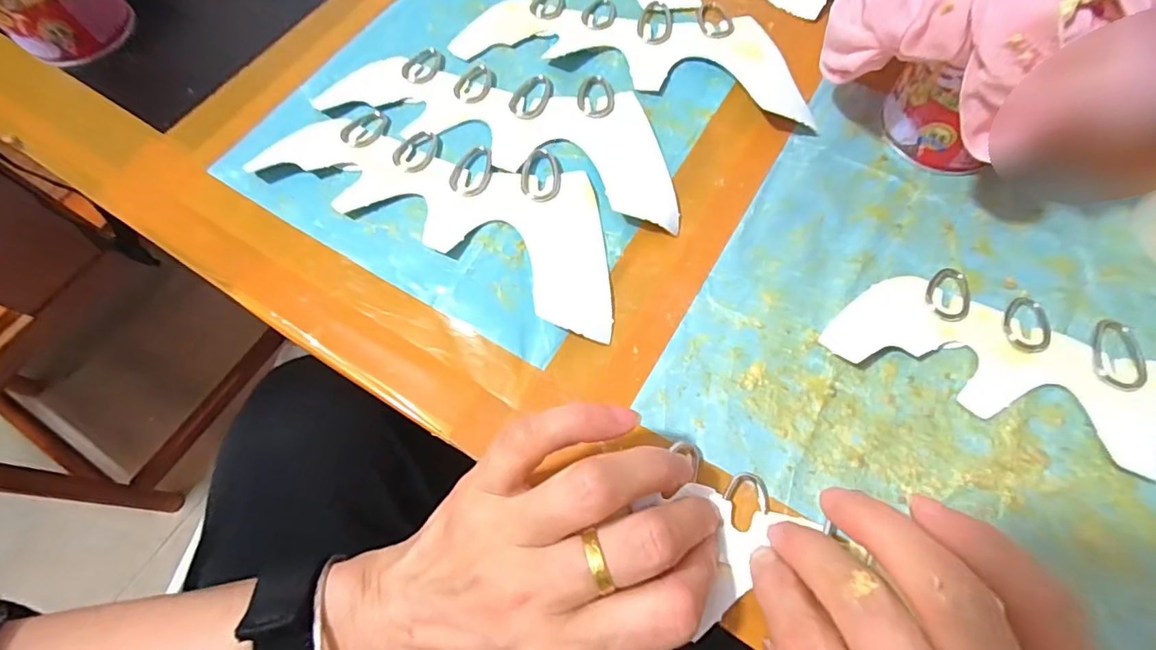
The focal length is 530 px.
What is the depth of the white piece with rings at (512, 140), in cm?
29.9
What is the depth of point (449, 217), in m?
0.274
